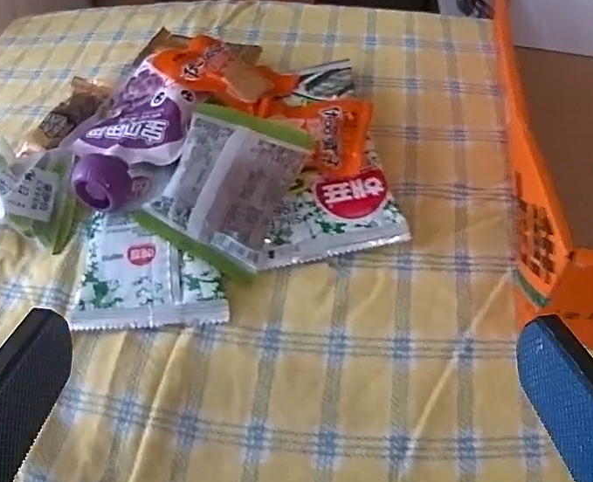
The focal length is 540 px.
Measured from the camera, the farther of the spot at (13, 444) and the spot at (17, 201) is the spot at (17, 201).
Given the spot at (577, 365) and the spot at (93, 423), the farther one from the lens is the spot at (93, 423).
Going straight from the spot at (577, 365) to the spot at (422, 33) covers 33.9 cm.
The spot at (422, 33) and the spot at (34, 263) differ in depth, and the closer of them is the spot at (34, 263).
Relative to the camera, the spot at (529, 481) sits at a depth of 19.4 cm.
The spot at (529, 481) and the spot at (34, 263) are 26.7 cm apart.
